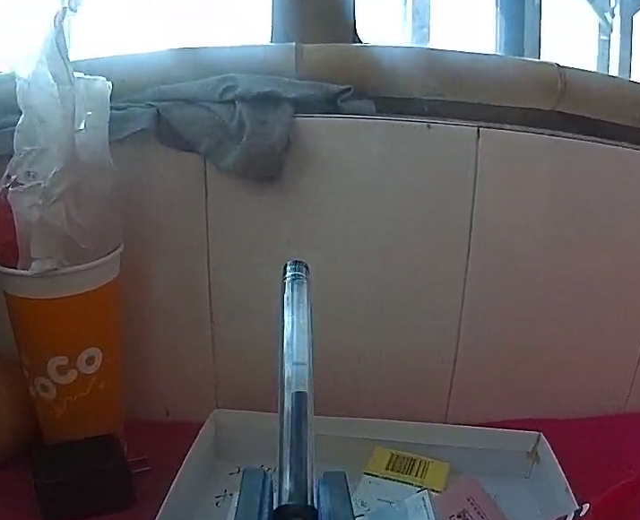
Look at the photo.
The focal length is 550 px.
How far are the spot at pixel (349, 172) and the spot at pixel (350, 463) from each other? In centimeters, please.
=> 21.1
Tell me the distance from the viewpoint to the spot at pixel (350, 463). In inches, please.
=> 15.0
